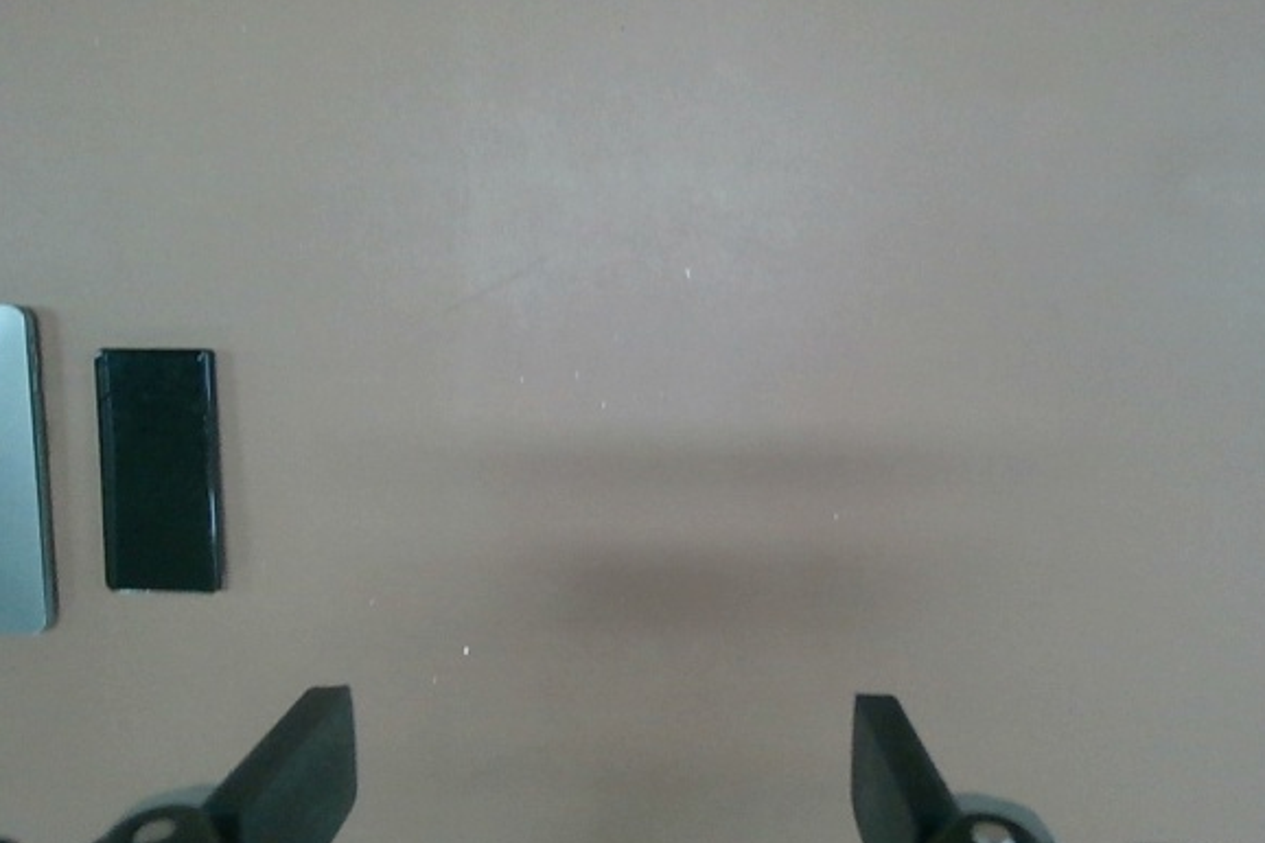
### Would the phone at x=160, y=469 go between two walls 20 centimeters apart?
Yep.

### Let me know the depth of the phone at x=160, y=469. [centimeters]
~53.3 centimeters.

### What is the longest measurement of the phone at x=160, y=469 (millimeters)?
~155 millimeters.

